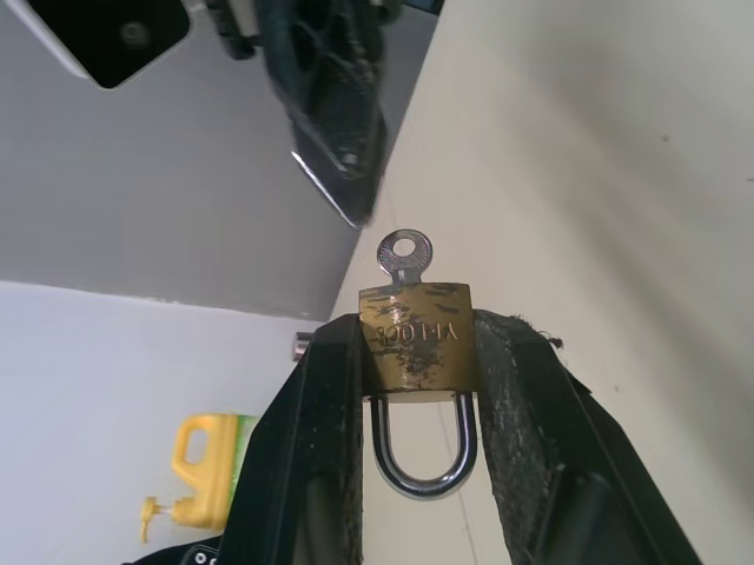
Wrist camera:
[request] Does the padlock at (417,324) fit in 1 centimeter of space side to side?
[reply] Nope.
